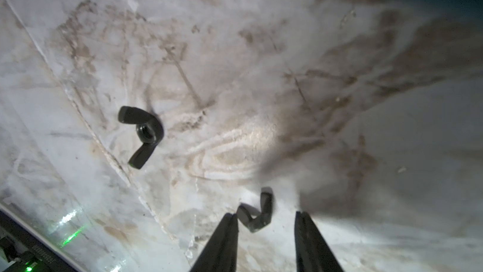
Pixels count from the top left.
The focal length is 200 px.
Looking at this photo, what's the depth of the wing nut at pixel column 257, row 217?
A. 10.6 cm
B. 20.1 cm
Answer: A
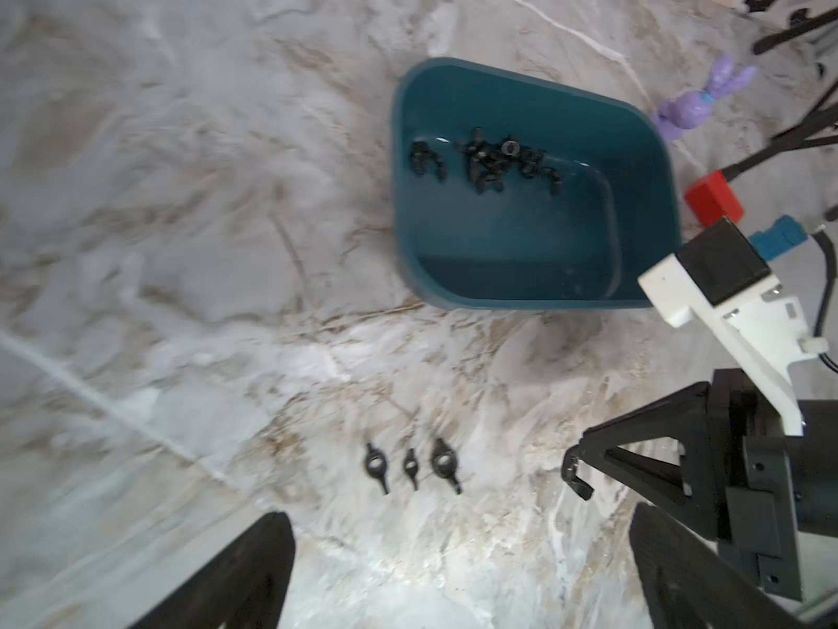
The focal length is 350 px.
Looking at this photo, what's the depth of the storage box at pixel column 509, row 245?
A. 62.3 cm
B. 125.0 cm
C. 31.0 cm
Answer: C
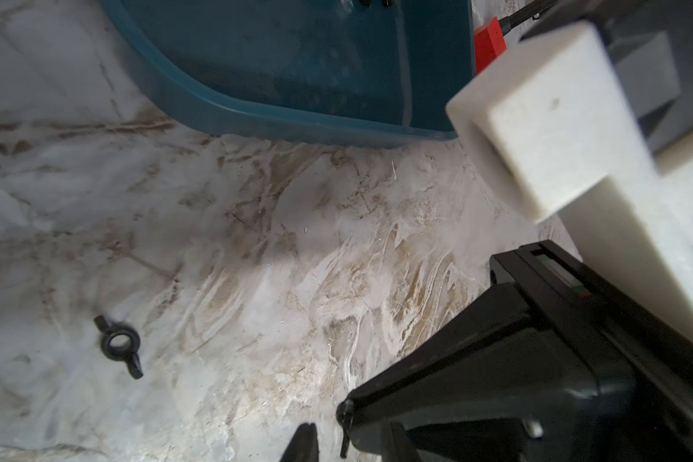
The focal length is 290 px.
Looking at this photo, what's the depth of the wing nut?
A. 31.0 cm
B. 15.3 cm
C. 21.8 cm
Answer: B
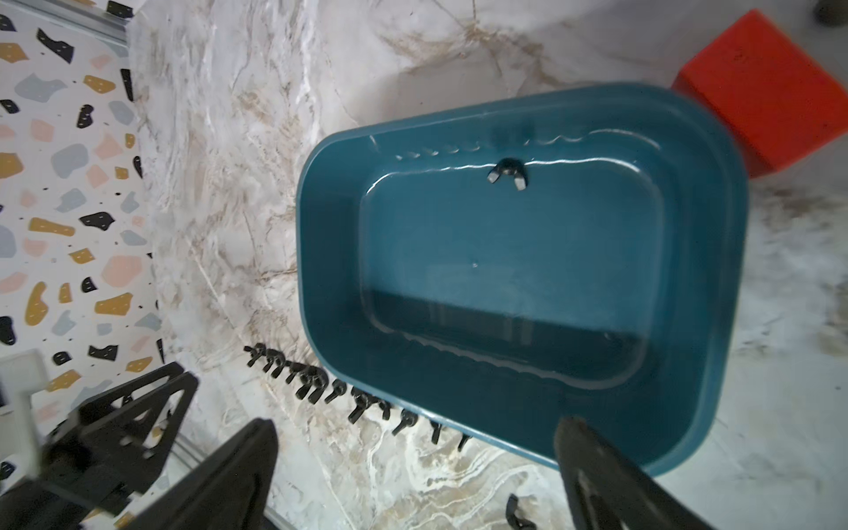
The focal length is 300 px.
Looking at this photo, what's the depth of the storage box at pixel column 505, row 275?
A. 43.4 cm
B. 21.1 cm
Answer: B
